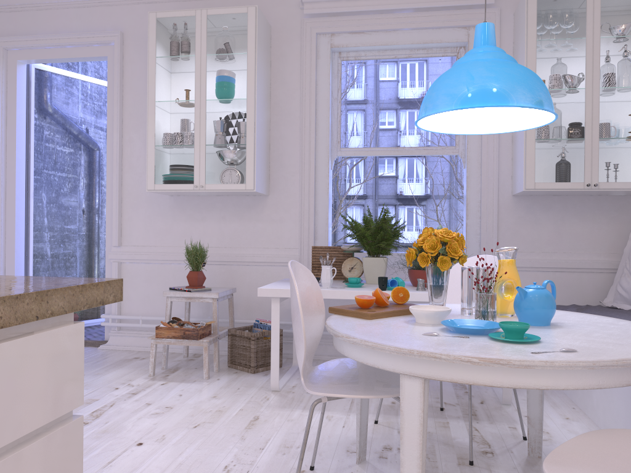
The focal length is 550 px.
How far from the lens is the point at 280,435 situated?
8.32 ft

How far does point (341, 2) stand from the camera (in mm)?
4047

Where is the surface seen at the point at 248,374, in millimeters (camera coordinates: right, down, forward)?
(-444, 919, 3629)

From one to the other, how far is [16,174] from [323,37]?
9.28 feet

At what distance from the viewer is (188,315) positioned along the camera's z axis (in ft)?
13.4

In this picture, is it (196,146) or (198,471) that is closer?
(198,471)

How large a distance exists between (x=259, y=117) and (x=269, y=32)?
29.7 inches

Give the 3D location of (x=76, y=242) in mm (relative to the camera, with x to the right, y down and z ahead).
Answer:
(-2279, 62, 5202)

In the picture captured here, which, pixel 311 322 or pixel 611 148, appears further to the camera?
pixel 611 148

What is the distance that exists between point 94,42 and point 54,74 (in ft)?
2.68

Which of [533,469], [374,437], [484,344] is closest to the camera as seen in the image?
[484,344]

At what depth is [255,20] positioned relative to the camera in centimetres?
383

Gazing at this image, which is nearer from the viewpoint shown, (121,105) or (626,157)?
(626,157)

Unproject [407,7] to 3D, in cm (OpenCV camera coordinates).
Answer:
(66, -166, 397)

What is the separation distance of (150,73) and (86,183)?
1.80 m

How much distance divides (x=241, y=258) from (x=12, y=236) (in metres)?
2.05

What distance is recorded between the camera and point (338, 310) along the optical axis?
2.09 metres

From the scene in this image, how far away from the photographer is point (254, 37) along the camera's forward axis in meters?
3.84

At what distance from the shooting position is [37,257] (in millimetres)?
4895

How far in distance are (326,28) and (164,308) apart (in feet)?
8.29

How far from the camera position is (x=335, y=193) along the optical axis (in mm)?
7511

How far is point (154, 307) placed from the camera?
172 inches

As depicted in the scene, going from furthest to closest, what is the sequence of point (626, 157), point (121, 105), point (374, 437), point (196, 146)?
point (121, 105), point (196, 146), point (626, 157), point (374, 437)
